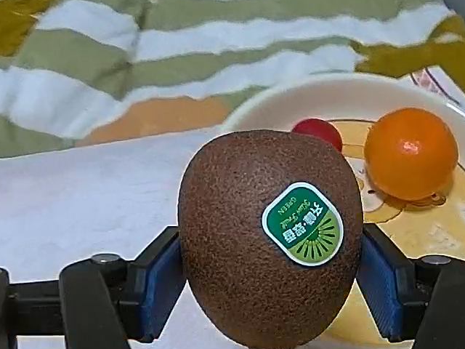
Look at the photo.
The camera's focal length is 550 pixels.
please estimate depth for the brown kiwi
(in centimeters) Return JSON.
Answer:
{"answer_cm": 12.6}
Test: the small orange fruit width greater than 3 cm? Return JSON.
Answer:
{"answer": true}
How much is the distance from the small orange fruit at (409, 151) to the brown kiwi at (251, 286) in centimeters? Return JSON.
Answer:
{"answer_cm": 20.4}
